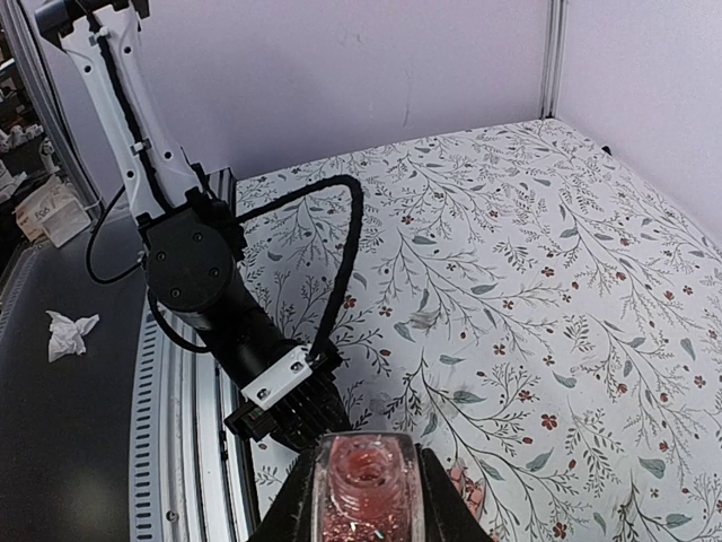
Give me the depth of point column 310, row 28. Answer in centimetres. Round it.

58 centimetres from the camera.

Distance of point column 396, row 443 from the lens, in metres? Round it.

That's 0.07 metres.

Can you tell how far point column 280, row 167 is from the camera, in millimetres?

Roughly 755 millimetres from the viewpoint.

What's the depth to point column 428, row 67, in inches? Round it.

Looks like 27 inches.

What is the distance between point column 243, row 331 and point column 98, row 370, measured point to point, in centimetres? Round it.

Looks like 29 centimetres.

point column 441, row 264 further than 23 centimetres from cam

Yep

